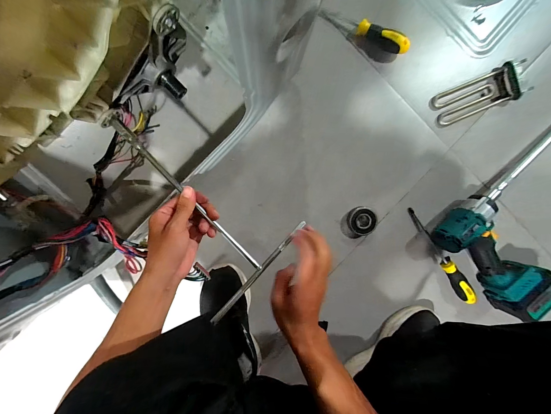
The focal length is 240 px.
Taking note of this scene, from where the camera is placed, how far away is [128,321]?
0.274m

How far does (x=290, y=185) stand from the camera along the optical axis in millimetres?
512

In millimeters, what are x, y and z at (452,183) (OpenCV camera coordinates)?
(376, -50, 506)

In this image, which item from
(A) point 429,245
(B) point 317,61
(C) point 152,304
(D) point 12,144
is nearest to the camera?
(D) point 12,144

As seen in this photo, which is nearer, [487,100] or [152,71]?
[152,71]

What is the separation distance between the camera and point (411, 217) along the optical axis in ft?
1.681

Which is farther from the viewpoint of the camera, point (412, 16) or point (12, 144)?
point (412, 16)

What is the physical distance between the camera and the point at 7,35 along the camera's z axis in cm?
13.2

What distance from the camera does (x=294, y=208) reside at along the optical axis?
516 mm

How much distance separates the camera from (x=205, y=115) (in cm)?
47.6

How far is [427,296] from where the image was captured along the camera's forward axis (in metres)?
0.543

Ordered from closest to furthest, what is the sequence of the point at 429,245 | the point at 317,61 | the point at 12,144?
the point at 12,144, the point at 317,61, the point at 429,245

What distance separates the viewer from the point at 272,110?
0.472 metres

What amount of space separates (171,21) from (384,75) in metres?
0.398

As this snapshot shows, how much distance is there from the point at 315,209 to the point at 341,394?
318 millimetres

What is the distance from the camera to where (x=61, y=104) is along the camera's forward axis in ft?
0.696

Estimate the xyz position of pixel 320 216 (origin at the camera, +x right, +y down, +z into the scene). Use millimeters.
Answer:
(98, 20, 516)

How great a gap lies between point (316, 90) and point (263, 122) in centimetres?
11.9

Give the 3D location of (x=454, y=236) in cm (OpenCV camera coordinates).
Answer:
(35.1, 5.8, 46.7)

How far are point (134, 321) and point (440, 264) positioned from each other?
58.3cm

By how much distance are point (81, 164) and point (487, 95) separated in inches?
32.59

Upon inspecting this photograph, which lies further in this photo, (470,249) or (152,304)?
(470,249)

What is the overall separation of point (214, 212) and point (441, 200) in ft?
1.552
